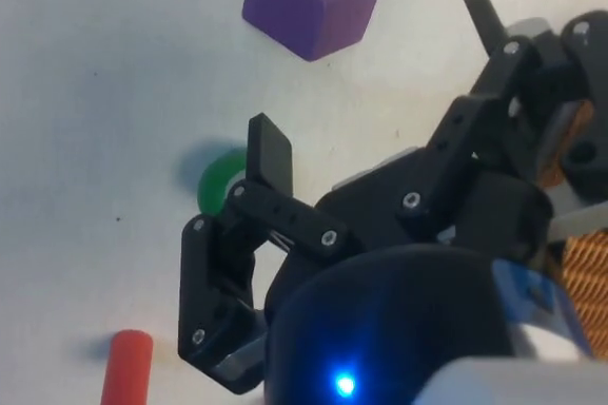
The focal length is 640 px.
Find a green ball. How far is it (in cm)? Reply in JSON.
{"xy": [224, 172], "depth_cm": 32.2}
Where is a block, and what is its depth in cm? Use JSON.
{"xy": [316, 14], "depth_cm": 26.4}
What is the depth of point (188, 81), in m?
0.318
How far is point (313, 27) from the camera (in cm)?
26.8
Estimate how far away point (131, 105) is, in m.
0.326
